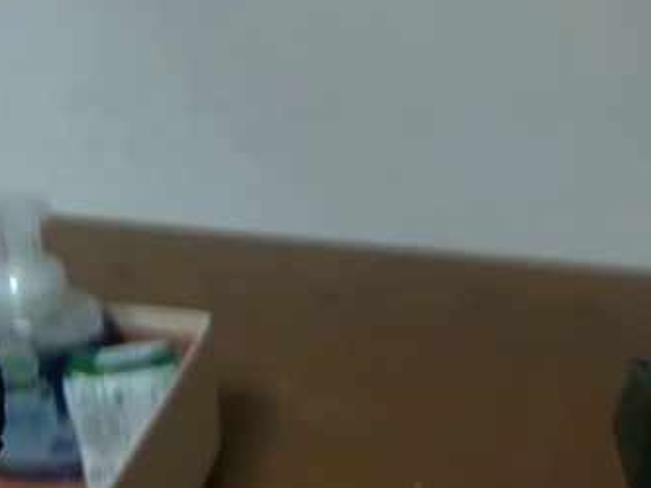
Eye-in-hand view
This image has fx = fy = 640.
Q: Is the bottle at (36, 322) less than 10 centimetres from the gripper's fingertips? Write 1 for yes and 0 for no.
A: 0
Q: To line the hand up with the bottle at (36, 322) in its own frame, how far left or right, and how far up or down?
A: left: 13.8 centimetres, down: 13.4 centimetres
